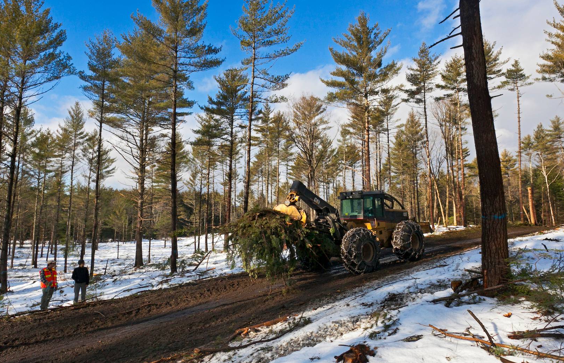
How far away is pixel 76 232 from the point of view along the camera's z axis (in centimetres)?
5242

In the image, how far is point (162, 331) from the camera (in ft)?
20.6

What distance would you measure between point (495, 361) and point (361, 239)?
6.01 meters

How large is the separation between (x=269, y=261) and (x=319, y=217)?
8.08ft

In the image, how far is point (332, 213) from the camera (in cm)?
997

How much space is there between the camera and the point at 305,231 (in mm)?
8358

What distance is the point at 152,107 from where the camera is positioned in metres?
17.7

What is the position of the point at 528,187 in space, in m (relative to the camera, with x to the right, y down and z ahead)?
(23.06, 0.57, 28.37)

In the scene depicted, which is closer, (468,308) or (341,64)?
(468,308)

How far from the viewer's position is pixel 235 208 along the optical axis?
3477cm

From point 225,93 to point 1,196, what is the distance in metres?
18.9

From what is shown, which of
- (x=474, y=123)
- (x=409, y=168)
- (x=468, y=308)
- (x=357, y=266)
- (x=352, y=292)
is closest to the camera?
(x=468, y=308)

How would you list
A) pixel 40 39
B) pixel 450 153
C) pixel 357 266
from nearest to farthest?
pixel 357 266 → pixel 40 39 → pixel 450 153

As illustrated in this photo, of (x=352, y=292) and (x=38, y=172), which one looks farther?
(x=38, y=172)

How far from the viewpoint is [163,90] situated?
1681 cm

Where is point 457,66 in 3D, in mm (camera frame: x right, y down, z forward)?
(14690, -9704, 24926)

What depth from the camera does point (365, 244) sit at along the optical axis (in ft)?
31.9

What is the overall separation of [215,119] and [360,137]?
14246mm

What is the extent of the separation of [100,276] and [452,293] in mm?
16625

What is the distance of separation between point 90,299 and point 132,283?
260 centimetres

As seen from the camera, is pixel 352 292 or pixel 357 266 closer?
pixel 352 292

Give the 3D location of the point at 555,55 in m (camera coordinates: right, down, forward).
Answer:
(17.44, -8.05, 19.08)

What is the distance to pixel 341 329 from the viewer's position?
15.8 ft
